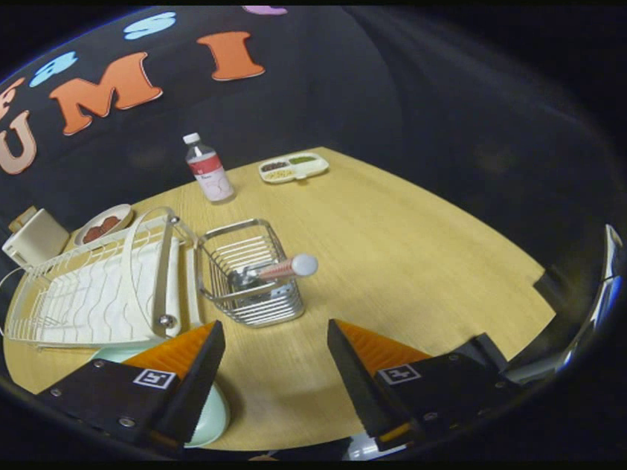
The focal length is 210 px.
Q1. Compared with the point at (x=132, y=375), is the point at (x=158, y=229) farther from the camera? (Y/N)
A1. Y

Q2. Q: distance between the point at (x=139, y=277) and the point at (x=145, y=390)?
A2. Just about 0.295 metres.

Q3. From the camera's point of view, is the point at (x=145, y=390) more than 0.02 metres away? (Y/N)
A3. Y

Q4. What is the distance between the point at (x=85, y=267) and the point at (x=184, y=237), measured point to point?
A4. Around 0.276 metres.

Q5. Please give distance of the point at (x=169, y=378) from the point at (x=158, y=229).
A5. I get 0.391 metres.

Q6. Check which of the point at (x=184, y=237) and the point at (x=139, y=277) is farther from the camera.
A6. It's the point at (x=184, y=237).

